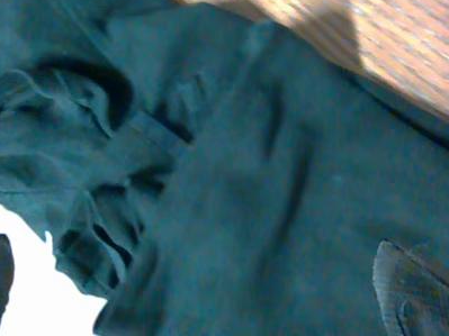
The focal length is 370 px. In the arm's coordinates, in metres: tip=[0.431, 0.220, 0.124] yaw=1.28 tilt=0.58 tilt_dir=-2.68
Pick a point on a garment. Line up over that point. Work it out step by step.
Garment: at (155, 124)
Where the gripper would land: (281, 192)
Offset right in the image ≈ -0.070 m
Offset up in the image ≈ 0.038 m
Image right, in the arm's axes = (cos(yaw), sin(yaw)) = (cos(1.28), sin(1.28)) = (0.287, 0.958)
Image up, in the arm's axes = (-sin(yaw), cos(yaw)) = (-0.958, 0.287)
Move = offset right · image right + offset up · image up = -0.070 · (0.287, 0.958) + 0.038 · (-0.958, 0.287) = (-0.056, -0.056) m
Target = tip + move = (0.431, 0.220) + (-0.056, -0.056) = (0.375, 0.164) m
Distance to move = √((-0.056)² + (-0.056)²) = 0.079 m
Lined up already (within 0.02 m)? 0.079 ≥ 0.02, so no
